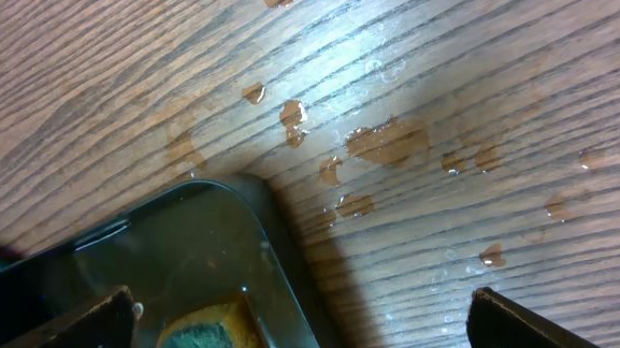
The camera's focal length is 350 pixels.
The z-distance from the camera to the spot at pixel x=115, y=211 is 20 cm.
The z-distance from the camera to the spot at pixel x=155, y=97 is 18 cm.
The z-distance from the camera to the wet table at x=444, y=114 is 15 cm.
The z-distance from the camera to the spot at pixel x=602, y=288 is 16 cm.
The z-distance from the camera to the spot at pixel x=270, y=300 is 19 cm.
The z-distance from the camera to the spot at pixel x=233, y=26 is 16 cm.
